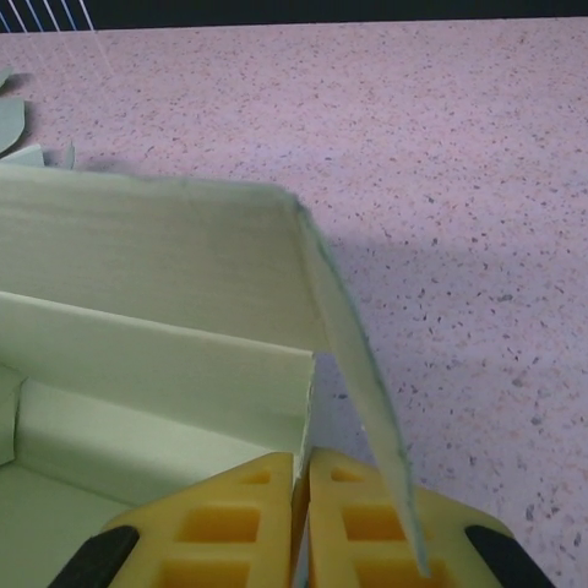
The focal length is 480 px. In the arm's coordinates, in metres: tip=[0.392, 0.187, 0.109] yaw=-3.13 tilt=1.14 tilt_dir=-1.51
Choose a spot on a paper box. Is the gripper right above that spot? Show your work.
Paper box: at (34, 336)
Going straight down, the gripper lands at: (325, 567)
Offset right in the picture: about -0.083 m
Offset up in the picture: about 0.052 m
Picture right, in the arm's axes = (cos(yaw), sin(yaw)) = (cos(-3.13), sin(-3.13)) = (-1.000, -0.012)
Picture up, in the arm's axes = (-sin(yaw), cos(yaw)) = (0.012, -1.000)
Move = offset right * picture right + offset up * picture up = -0.083 * (-1.000, -0.012) + 0.052 * (0.012, -1.000) = (0.084, -0.051) m
Goal = tip + move = (0.392, 0.187) + (0.084, -0.051) = (0.476, 0.136) m
Distance to move = sqrt(0.084^2 + (-0.051)^2) = 0.098 m
Lined up (within 0.02 m)? 0.098 >= 0.02, so no
